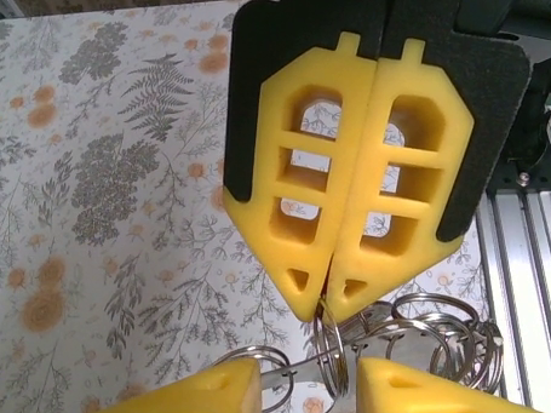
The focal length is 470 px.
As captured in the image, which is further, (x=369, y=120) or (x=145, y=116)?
(x=145, y=116)

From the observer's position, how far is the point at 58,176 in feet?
1.901

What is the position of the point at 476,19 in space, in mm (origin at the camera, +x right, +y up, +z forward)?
(34, 32, 78)

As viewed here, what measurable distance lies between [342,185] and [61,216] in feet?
1.709

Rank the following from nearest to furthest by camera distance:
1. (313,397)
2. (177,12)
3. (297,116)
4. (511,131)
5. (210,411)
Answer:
(210,411)
(297,116)
(313,397)
(511,131)
(177,12)

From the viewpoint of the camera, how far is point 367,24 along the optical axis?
8.2 centimetres

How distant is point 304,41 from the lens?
84mm

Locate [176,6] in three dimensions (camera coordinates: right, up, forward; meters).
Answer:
(-0.150, 0.302, 0.719)

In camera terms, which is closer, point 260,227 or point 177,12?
point 260,227

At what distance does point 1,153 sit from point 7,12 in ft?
1.183

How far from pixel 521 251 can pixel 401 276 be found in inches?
15.21

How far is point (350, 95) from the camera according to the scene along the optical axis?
0.086m

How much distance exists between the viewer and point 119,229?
0.522m

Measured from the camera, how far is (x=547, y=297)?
403mm

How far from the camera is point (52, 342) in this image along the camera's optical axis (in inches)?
18.39

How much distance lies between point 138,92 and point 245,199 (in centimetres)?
58.1

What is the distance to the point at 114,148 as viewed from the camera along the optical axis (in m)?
0.588

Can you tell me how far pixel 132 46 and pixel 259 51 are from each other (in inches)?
26.12

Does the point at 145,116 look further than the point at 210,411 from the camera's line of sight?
Yes

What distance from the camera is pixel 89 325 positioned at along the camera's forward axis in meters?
0.469

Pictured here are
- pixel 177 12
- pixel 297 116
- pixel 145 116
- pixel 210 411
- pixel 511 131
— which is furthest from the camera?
pixel 177 12

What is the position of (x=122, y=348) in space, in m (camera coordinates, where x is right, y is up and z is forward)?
(-0.144, -0.134, 0.451)
